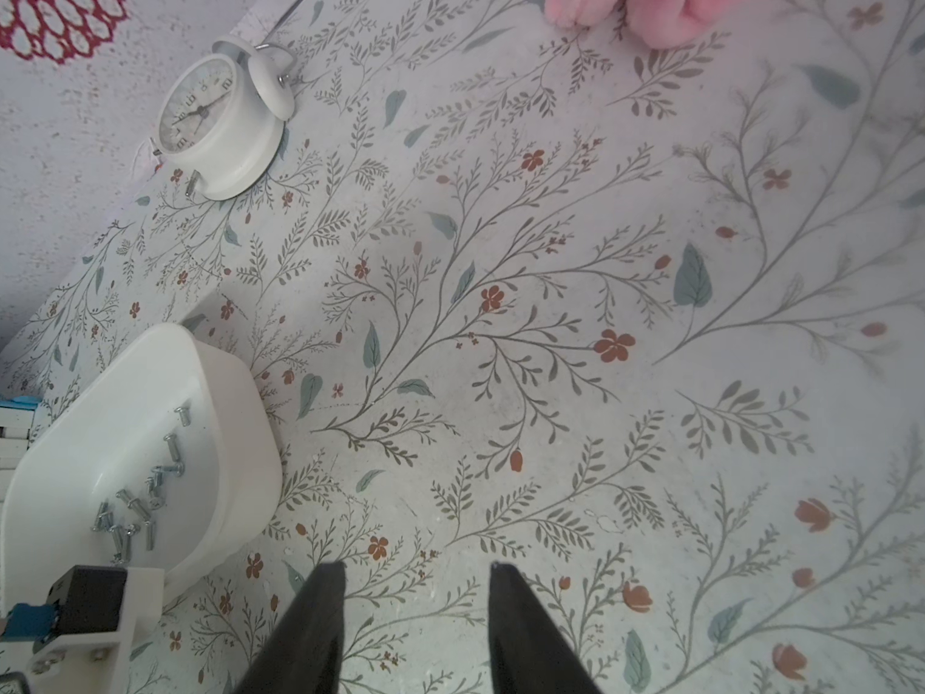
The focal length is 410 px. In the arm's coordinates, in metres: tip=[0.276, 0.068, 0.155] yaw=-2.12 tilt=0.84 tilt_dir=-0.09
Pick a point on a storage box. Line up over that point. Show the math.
Storage box: pixel (240, 435)
Going straight down, the gripper lands at: (535, 525)
Error right in the picture ≈ -0.174 m
Error up in the picture ≈ 0.046 m
Picture right, in the arm's axes = (cos(yaw), sin(yaw)) = (cos(-2.12), sin(-2.12)) = (-0.522, -0.853)
Picture up, in the arm's axes = (-sin(yaw), cos(yaw)) = (0.853, -0.522)
Move = error right × picture right + error up × picture up = -0.174 × (-0.522, -0.853) + 0.046 × (0.853, -0.522) = (0.130, 0.124) m
Goal = tip + move = (0.276, 0.068) + (0.130, 0.124) = (0.406, 0.192) m
Length of the move = √(0.130² + 0.124²) = 0.180 m
Lined up to begin with (within 0.02 m)? 0.180 ≥ 0.02, so no
